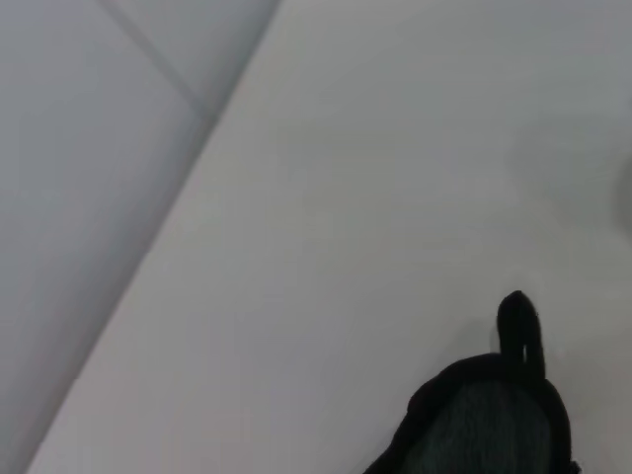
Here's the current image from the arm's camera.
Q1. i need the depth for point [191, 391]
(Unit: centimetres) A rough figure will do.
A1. Looks like 30 centimetres.

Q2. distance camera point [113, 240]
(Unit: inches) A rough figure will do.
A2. Its depth is about 15 inches.

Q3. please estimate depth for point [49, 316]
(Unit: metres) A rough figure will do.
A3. Looks like 0.35 metres.

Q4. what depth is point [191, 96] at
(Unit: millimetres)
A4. Somewhere near 406 millimetres.

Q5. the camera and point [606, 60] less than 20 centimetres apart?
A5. Nope.

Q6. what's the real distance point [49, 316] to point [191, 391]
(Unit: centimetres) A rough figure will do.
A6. Approximately 11 centimetres.

